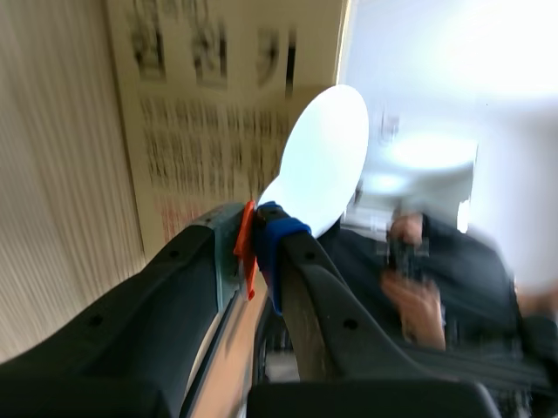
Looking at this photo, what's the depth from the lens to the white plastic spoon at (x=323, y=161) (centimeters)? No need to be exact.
About 15 centimeters from the camera.
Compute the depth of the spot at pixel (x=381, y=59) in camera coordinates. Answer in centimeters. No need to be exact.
Roughly 203 centimeters.
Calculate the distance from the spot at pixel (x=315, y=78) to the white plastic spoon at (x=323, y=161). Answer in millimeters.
The distance is about 36 millimeters.
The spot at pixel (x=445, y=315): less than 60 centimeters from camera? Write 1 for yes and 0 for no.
0
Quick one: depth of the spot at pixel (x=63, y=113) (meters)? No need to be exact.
The spot at pixel (x=63, y=113) sits about 0.13 meters away.
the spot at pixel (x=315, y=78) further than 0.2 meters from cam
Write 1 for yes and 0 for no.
0
